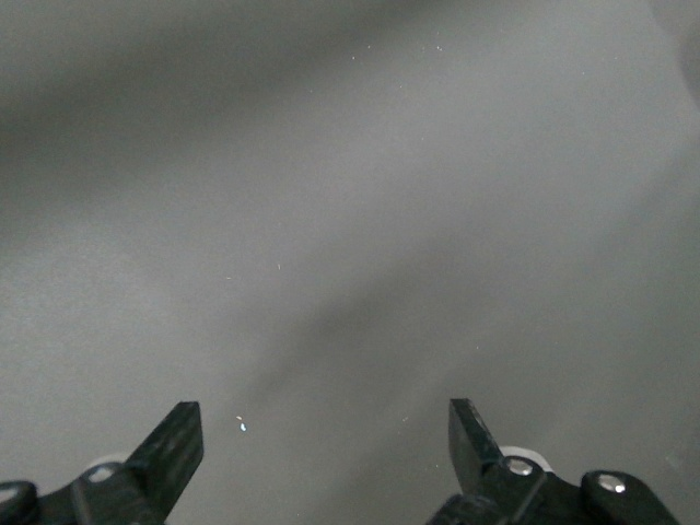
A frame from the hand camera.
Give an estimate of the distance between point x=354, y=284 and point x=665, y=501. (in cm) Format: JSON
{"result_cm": 40.3}
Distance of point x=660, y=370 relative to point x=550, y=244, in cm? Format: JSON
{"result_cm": 19.3}
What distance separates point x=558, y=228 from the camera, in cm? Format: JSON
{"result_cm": 45.0}
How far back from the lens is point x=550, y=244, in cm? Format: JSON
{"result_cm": 44.4}
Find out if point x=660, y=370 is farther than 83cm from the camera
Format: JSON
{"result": false}
